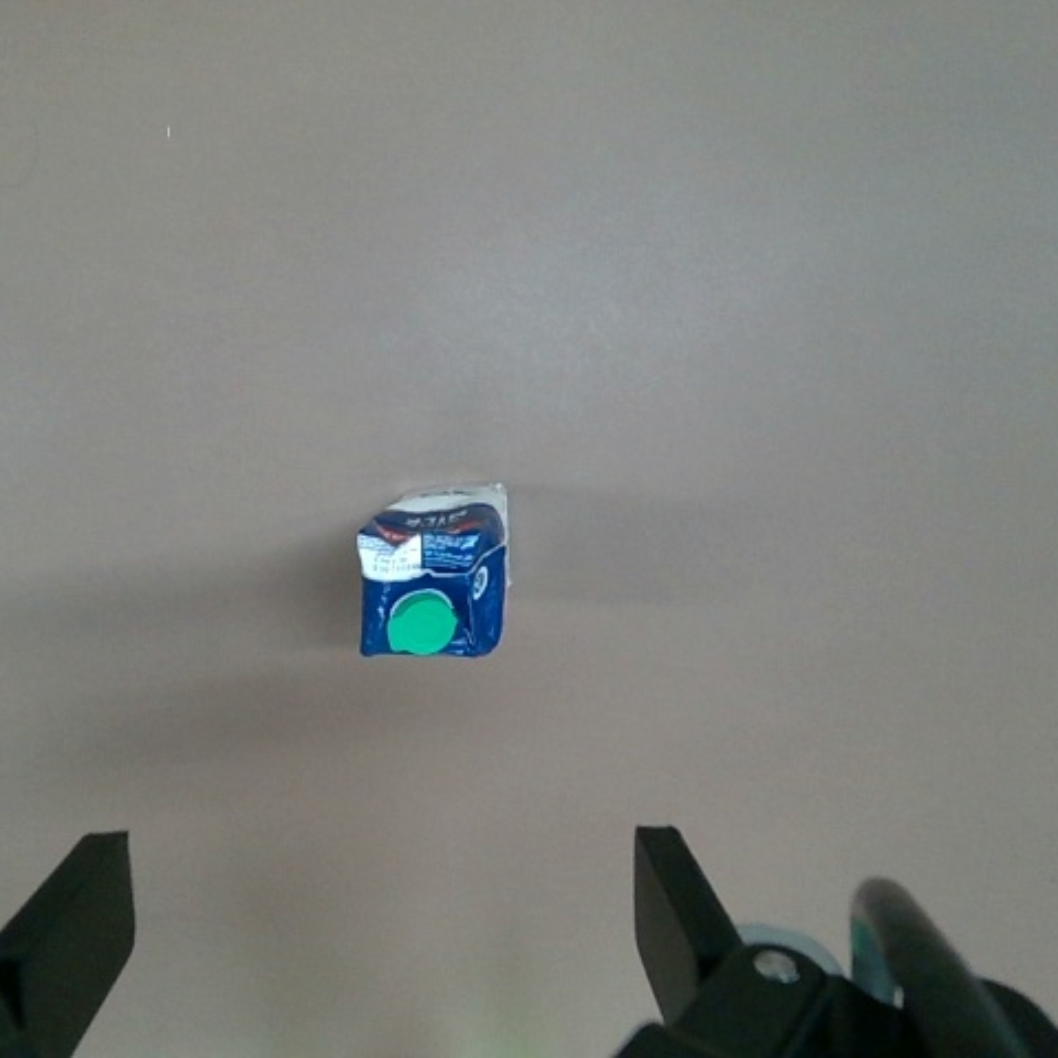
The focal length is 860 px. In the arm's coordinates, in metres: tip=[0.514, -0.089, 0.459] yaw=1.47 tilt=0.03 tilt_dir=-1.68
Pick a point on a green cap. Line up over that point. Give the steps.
Green cap: at (422, 622)
Going straight down, the gripper lands at: (428, 592)
Offset right in the picture ≈ -0.003 m
Offset up in the picture ≈ -0.015 m
Picture right, in the arm's axes = (cos(yaw), sin(yaw)) = (cos(1.47), sin(1.47)) = (0.101, 0.995)
Picture up, in the arm's axes = (-sin(yaw), cos(yaw)) = (-0.995, 0.101)
Move = offset right · picture right + offset up · picture up = -0.003 · (0.101, 0.995) + (-0.015) · (-0.995, 0.101) = (0.015, -0.005) m
Target = tip + move = (0.514, -0.089) + (0.015, -0.005) = (0.529, -0.094) m
Length of the move = √(0.015² + (-0.005)²) = 0.016 m
Lined up before the move (within 0.02 m)? 0.016 < 0.02, so yes
